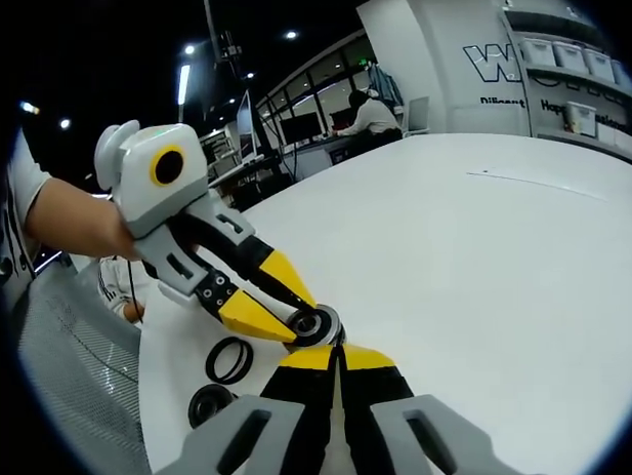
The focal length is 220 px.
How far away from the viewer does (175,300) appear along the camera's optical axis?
11.2 centimetres

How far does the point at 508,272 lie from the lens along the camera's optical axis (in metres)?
0.120

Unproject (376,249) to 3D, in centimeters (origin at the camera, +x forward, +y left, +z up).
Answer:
(21.4, -6.1, -1.2)

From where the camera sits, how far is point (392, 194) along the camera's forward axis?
331mm

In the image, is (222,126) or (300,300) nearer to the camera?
(300,300)

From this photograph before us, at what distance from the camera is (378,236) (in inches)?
9.29

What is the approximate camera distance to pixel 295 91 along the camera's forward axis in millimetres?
3325

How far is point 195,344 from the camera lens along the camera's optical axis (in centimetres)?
17.5

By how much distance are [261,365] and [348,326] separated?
0.071 m

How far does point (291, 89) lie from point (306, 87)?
1.249 ft

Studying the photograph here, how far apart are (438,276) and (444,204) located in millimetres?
139

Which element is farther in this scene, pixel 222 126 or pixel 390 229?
pixel 222 126

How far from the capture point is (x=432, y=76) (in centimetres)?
157.1

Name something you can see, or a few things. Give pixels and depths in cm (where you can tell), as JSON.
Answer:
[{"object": "white wall", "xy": [454, 105]}, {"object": "seated person", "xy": [367, 113], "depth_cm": 157.0}]

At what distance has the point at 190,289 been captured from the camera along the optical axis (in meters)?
0.114

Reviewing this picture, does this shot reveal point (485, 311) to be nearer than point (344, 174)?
Yes

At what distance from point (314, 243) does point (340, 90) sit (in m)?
3.421

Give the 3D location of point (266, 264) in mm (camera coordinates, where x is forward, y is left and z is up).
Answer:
(144, 33, -18)
